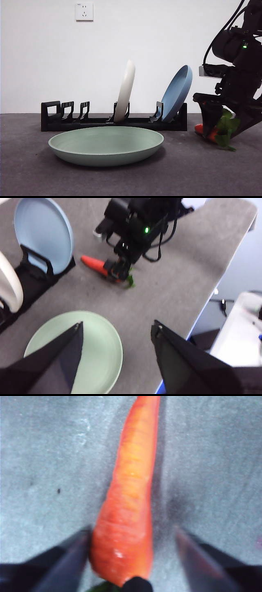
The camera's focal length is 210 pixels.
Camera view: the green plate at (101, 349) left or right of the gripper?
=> Left
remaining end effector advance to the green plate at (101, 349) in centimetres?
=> 26.1 centimeters
